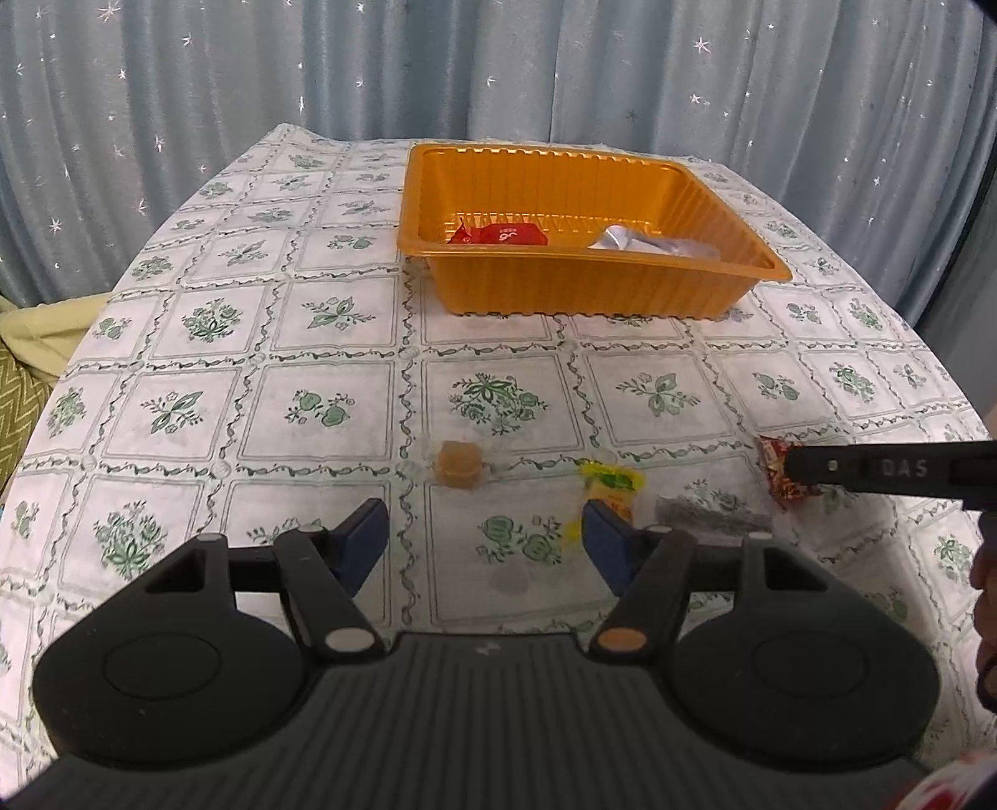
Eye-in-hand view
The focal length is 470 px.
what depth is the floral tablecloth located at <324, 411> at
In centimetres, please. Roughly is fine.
25 cm
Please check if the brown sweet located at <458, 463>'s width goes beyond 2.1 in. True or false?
false
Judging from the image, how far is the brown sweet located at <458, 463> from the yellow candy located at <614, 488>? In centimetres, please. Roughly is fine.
8 cm
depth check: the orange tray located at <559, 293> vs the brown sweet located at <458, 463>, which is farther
the orange tray
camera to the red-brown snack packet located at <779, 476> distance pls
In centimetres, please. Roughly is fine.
23 cm
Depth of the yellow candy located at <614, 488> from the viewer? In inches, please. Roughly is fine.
8 in
